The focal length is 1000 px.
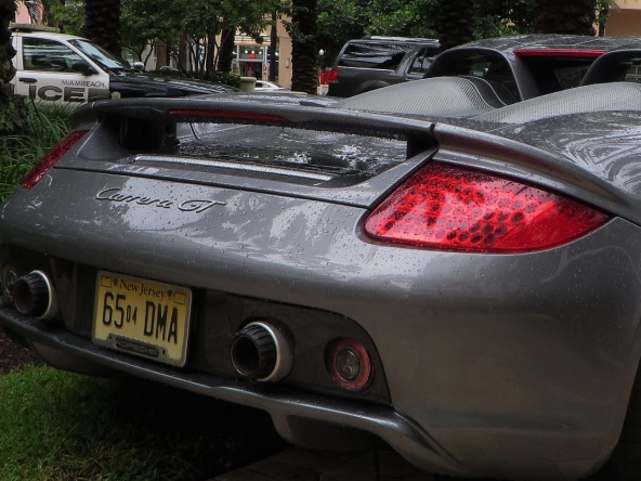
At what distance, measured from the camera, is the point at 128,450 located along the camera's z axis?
2.87 m

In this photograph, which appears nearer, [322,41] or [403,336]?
[403,336]

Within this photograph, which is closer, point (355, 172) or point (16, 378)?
point (355, 172)

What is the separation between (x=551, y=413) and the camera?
1997mm

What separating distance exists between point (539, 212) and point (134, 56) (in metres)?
20.2

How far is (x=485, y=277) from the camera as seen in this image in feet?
6.32

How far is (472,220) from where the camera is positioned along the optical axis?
1.99 meters

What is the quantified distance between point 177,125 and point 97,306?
60cm

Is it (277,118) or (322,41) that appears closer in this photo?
(277,118)

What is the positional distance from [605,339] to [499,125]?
55 centimetres

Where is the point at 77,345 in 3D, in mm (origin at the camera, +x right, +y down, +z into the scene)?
(-569, 243, 2510)

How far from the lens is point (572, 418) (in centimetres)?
201

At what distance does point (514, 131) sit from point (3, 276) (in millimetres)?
1396

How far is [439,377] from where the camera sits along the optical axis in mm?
1975

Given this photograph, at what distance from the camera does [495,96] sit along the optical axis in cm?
351

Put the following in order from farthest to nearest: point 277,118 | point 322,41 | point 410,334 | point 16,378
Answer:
point 322,41 > point 16,378 > point 277,118 > point 410,334

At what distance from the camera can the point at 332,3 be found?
31581mm

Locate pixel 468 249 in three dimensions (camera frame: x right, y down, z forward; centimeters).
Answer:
(29, 2, 196)

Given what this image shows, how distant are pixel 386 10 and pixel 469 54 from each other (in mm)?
27700

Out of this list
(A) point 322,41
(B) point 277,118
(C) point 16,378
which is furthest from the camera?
(A) point 322,41

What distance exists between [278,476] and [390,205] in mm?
1083

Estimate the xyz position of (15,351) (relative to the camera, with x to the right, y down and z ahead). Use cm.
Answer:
(-107, 39, 379)

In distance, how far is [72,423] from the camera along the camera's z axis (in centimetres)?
302
